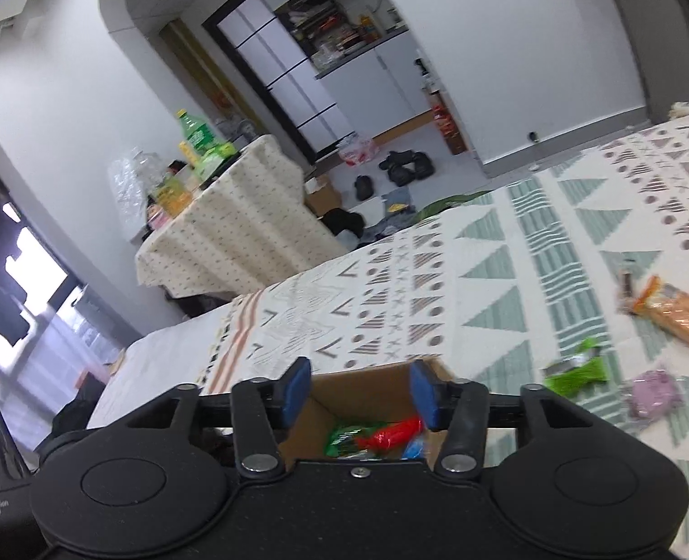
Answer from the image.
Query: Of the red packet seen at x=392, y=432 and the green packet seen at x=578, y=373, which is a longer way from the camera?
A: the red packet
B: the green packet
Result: A
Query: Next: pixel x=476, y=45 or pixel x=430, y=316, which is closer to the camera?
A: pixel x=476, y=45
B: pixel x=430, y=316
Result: B
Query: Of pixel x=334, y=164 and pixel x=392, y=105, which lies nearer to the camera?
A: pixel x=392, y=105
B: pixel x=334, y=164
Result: A
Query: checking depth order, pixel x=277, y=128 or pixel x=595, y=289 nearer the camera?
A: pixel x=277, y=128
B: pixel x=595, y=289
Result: B
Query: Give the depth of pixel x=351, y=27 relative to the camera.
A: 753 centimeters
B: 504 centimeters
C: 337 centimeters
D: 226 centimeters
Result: D
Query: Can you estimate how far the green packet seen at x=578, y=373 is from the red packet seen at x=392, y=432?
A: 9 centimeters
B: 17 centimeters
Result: B
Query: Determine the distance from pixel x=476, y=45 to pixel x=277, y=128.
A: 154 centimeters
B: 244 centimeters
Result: B
